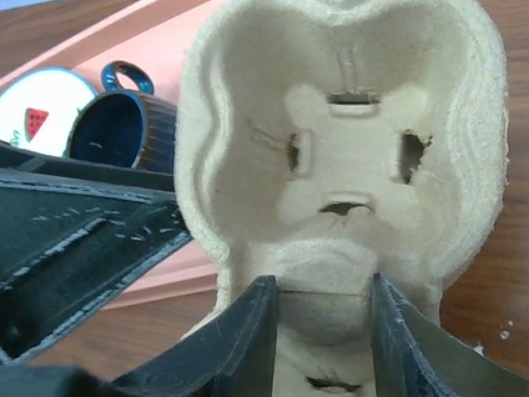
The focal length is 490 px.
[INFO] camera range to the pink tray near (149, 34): 40.5 centimeters
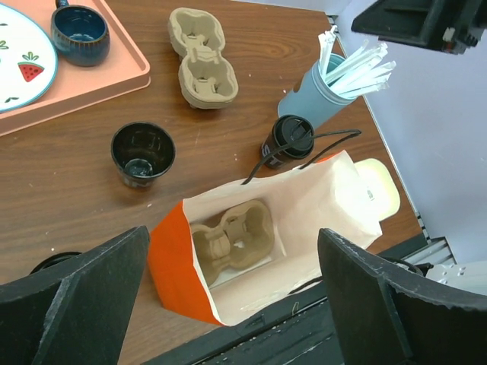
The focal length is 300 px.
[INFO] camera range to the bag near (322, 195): 39.6 centimeters
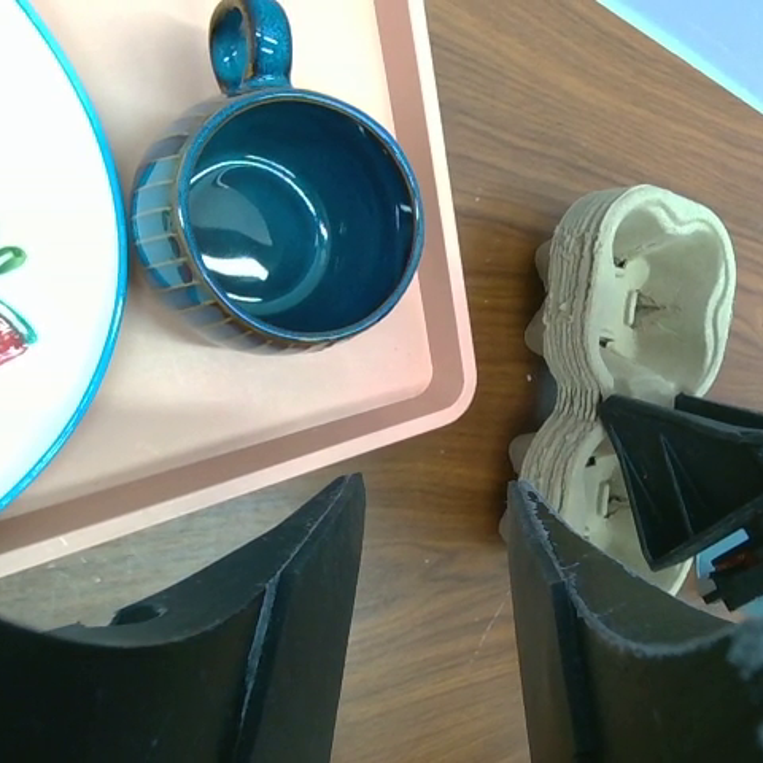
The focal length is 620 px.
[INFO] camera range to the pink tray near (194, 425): 23.1 centimeters
